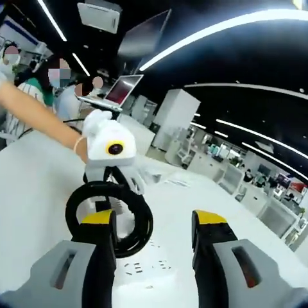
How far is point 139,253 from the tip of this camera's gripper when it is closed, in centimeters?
10.2

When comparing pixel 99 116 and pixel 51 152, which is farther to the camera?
pixel 51 152

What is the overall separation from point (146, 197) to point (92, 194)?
0.942ft

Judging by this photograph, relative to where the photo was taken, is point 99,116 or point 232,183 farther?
point 232,183

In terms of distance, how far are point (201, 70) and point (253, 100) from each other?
158.1 centimetres

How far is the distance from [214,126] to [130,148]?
5.592 m

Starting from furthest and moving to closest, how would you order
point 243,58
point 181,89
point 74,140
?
point 181,89
point 243,58
point 74,140

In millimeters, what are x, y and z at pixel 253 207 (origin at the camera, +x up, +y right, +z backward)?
(-787, 1465, -1495)

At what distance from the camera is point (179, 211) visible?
37.9 cm

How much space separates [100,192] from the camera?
0.113 meters

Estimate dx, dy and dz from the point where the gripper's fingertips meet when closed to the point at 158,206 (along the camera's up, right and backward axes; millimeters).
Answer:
(-93, 0, -234)

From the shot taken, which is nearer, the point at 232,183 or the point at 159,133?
the point at 232,183

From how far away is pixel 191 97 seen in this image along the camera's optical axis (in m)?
4.481

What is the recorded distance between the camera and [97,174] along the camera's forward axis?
0.664ft

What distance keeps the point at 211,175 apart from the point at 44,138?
2621 millimetres

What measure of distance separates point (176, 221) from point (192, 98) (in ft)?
16.087

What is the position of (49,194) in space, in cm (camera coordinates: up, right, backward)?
(-8.1, -20.6, -20.0)

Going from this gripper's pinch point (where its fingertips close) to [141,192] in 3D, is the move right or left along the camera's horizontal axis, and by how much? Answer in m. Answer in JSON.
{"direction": "left", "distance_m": 0.032}

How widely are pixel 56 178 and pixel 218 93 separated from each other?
14.314ft

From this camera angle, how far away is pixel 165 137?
4662 mm

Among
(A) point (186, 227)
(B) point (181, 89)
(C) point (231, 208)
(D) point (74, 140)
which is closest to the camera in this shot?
(D) point (74, 140)

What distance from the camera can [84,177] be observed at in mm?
195

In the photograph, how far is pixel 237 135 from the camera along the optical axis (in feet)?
14.762

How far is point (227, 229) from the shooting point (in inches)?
2.88

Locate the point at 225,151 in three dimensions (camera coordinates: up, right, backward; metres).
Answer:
(0.102, 2.622, -4.434)

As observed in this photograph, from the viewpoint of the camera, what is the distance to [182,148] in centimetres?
339.6

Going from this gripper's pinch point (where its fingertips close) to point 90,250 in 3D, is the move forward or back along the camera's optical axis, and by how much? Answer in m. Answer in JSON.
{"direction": "back", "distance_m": 0.075}
